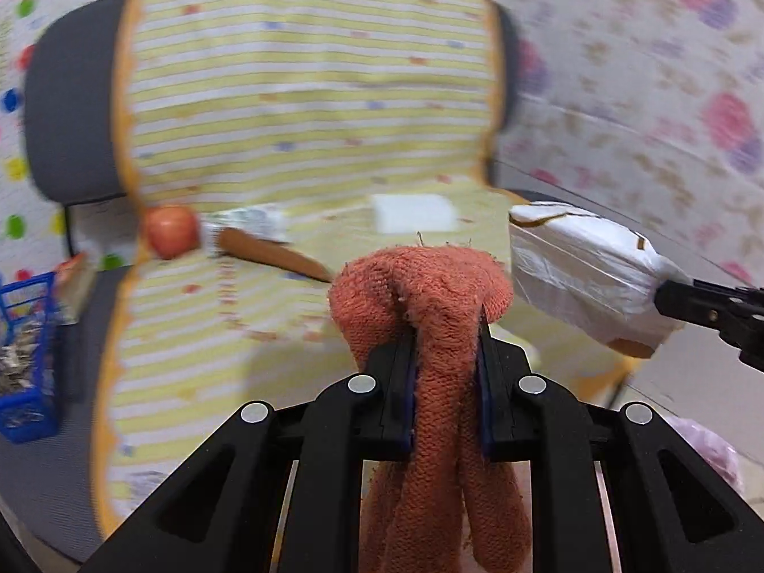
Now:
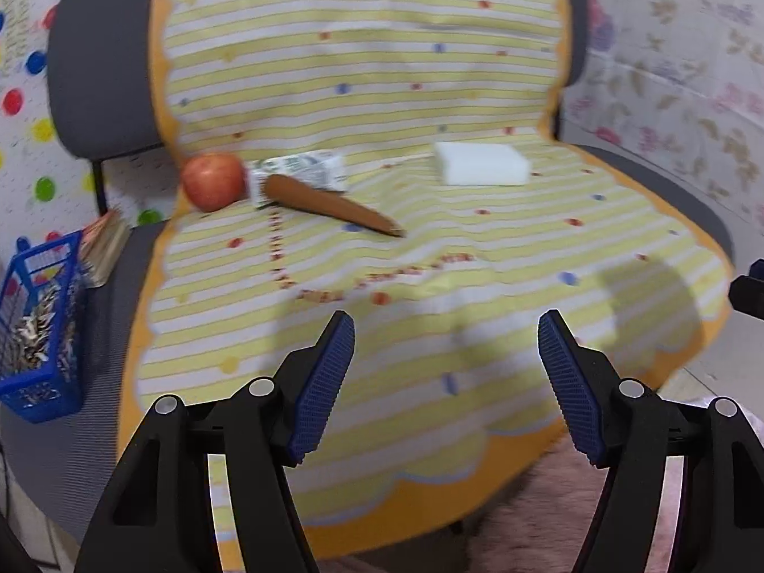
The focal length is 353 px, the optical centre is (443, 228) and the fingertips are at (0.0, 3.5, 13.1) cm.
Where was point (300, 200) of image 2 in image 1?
[248, 250]
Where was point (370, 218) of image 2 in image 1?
[310, 267]
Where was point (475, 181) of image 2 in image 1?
[407, 230]
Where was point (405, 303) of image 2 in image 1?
[336, 340]
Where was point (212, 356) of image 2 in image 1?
[174, 387]
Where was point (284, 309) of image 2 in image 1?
[235, 347]
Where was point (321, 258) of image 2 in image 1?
[267, 303]
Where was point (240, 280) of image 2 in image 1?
[197, 322]
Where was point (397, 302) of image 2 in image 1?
[330, 339]
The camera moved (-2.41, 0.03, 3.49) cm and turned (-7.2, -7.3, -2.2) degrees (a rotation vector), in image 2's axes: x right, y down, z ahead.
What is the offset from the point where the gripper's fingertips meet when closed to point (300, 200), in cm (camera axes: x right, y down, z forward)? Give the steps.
Match in image 1: (248, 250)
Lens distortion: too large to triangulate
Estimated depth ≈ 30.1 cm
Right of the camera ≈ -13.0 cm
Down from the camera ≈ -2.6 cm
Offset = (right, down, depth) - fingertips = (-13.0, -2.6, 30.1) - (0.0, 3.5, 13.1) = (-13.0, -6.1, 17.0) cm
Between the fingers? no
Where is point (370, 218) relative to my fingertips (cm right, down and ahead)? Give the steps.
Match in image 1: (310, 267)
Lens distortion: too large to triangulate
Estimated depth ≈ 29.6 cm
Right of the camera ≈ -6.3 cm
Down from the camera ≈ -0.9 cm
Offset = (right, down, depth) - fingertips = (-6.3, -0.9, 29.6) - (0.0, 3.5, 13.1) = (-6.3, -4.4, 16.5) cm
Between the fingers? no
